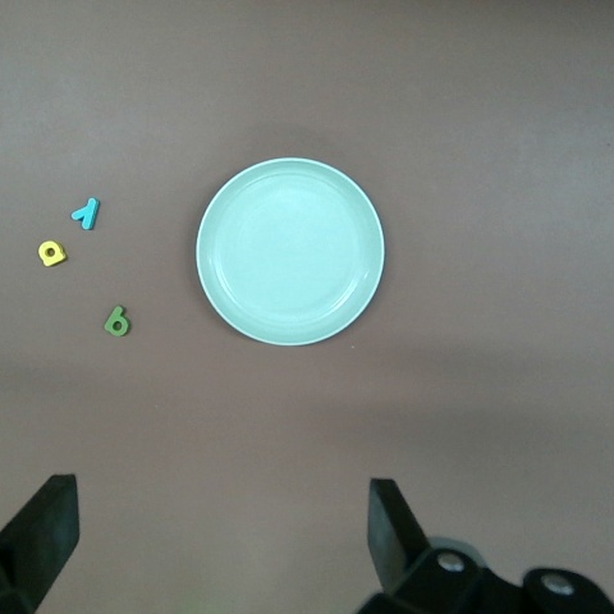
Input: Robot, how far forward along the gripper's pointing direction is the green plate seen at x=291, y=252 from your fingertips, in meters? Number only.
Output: 0.391
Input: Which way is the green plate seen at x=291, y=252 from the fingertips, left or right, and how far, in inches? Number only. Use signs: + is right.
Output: 1.9
